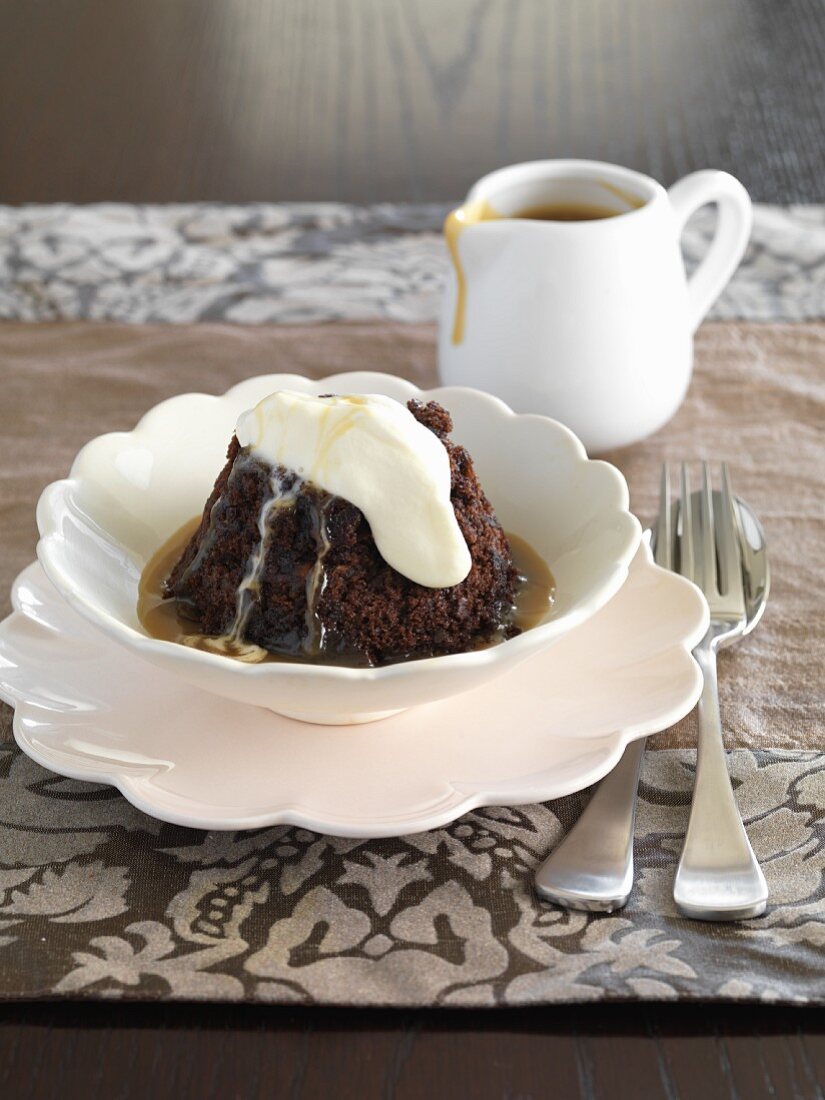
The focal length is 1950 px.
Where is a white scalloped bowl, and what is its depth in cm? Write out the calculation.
Location: (187, 469)
Edge pixels: (42, 539), (640, 535)
Size in the image = sqrt((640 - 42)^2 + (539 - 535)^2) = 598 px
Physical size: about 15.7 cm
Depth = focal length * physical size / size in the image = 1950 * 15.7 / 598 = 51.2 cm
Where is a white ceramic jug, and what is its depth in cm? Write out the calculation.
Location: (584, 293)
Edge pixels: (439, 367), (749, 205)
Size in the image = sqrt((749 - 439)^2 + (367 - 205)^2) = 350 px
Physical size: about 10.8 cm
Depth = focal length * physical size / size in the image = 1950 * 10.8 / 350 = 60.2 cm
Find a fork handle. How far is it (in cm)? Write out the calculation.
Location: (715, 826)
Edge pixels: (708, 635), (722, 919)
Size in the image = sqrt((722 - 708)^2 + (919 - 635)^2) = 284 px
Physical size: about 6.4 cm
Depth = focal length * physical size / size in the image = 1950 * 6.4 / 284 = 43.9 cm
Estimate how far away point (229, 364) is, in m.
0.68
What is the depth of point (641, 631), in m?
0.49
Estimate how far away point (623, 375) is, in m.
0.60
